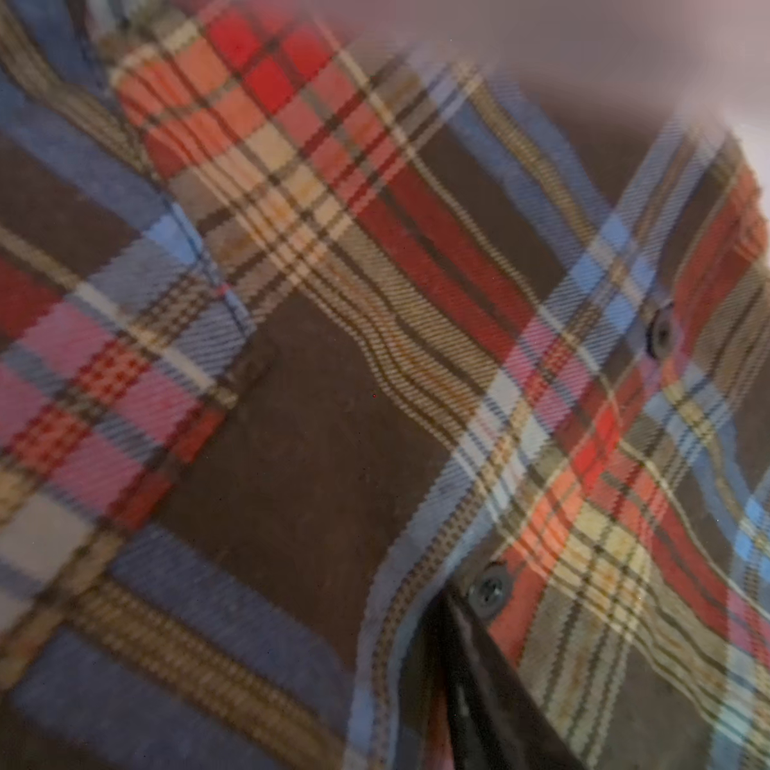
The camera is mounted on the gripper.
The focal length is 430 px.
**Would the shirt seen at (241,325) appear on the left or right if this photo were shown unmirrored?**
Left.

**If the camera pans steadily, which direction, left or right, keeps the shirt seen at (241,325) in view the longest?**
Left.

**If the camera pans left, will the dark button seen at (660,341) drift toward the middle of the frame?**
No.

